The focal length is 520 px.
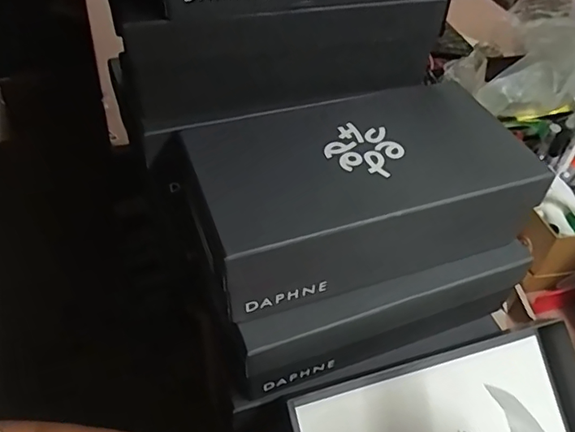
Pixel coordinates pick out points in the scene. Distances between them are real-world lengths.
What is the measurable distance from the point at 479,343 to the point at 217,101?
14.77 inches

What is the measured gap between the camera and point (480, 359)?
1.805 ft

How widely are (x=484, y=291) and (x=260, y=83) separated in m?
0.306

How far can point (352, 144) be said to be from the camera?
1.552ft

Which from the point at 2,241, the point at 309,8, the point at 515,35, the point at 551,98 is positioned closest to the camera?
the point at 309,8

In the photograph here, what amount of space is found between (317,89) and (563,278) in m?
0.432

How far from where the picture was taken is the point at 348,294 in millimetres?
477

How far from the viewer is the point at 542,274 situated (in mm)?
689

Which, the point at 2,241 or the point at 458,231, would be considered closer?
the point at 458,231

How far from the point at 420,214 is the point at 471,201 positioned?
50mm

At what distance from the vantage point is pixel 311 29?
481 millimetres

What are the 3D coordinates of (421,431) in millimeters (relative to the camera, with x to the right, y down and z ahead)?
(135, 217, 523)

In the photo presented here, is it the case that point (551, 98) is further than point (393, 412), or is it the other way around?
point (551, 98)

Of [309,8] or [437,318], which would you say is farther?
[437,318]

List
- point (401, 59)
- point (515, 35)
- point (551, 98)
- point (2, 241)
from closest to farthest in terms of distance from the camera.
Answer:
point (401, 59) → point (551, 98) → point (515, 35) → point (2, 241)

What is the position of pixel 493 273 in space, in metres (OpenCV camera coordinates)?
(0.200, 0.056, 0.505)

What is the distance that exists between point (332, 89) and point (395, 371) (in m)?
0.296

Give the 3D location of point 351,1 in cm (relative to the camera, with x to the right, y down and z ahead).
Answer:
(5.8, -19.4, 46.9)

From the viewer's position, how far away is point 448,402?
1.742ft

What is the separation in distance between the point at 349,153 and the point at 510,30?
30.19 inches

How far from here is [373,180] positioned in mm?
445

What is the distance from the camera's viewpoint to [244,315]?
439 mm

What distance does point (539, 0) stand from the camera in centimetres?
101.3
